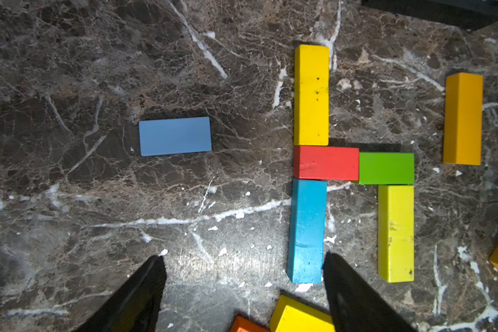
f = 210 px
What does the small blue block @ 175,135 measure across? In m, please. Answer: Roughly 0.028 meters.
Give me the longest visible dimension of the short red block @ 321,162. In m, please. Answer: I make the short red block @ 321,162 about 0.063 meters.
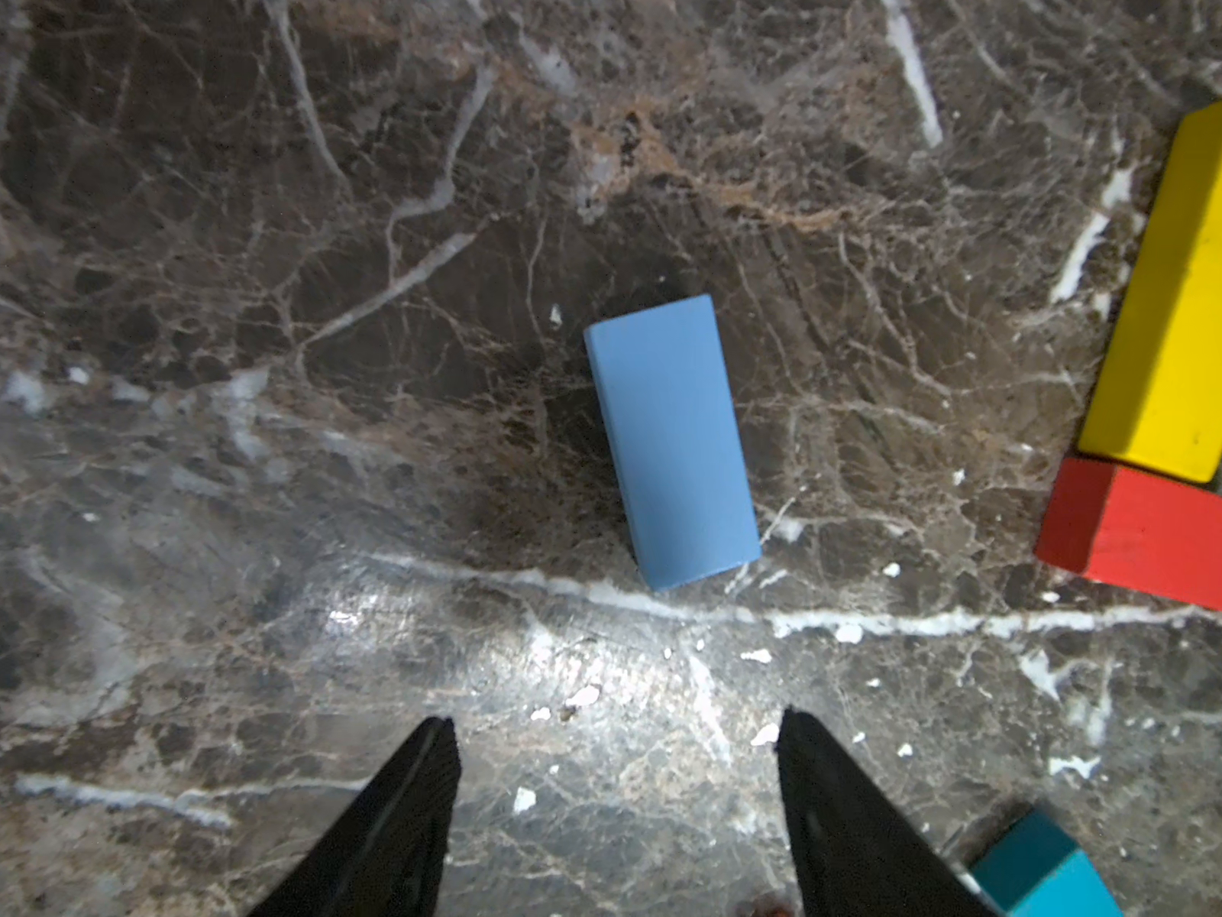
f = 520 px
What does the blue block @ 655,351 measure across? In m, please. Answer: Roughly 0.030 meters.
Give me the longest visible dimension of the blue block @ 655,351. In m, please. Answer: I make the blue block @ 655,351 about 0.060 meters.
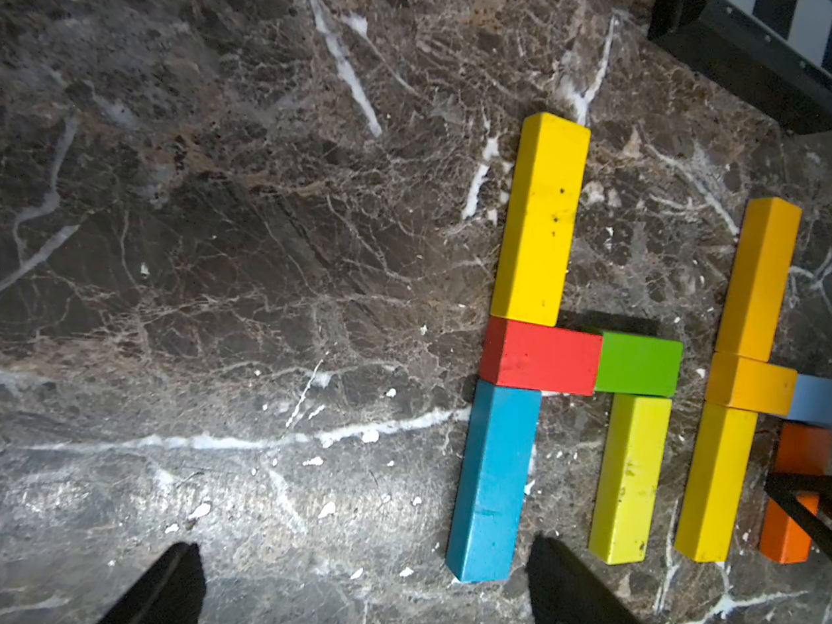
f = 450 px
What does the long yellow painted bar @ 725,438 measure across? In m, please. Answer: Roughly 0.033 meters.
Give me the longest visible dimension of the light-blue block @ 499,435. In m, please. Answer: I make the light-blue block @ 499,435 about 0.088 meters.
